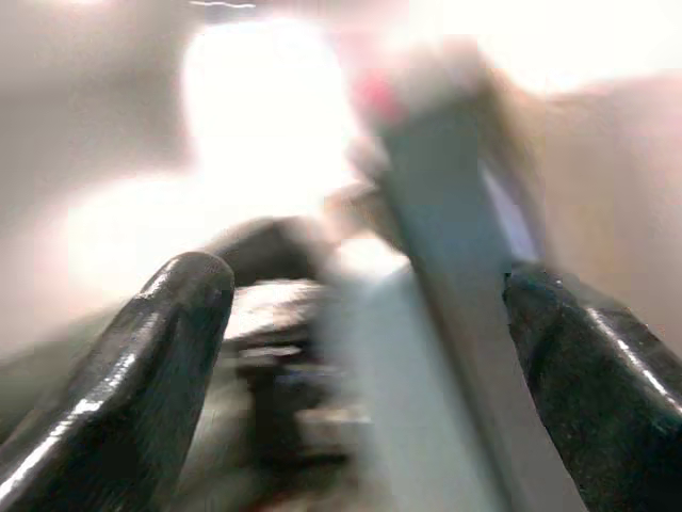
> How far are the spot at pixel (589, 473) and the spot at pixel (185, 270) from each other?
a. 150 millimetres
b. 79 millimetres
b
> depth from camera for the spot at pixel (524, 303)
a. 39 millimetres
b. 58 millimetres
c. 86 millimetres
c
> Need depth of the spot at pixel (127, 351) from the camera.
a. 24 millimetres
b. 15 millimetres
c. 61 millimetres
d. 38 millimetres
c
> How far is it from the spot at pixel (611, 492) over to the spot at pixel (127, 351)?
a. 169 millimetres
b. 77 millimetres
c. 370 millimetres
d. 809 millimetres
b
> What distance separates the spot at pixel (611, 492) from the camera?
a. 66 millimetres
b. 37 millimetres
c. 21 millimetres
a
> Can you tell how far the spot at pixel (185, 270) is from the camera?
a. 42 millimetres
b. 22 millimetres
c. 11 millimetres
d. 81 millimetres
d
